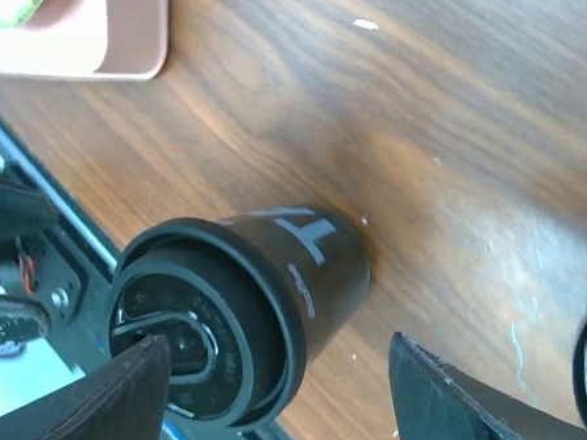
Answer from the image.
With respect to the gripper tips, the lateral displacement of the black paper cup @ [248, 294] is 1.1cm left.
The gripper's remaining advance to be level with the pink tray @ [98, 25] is 18.9cm.
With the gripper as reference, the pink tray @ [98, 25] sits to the left.
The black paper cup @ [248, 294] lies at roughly 18.1cm from the camera.
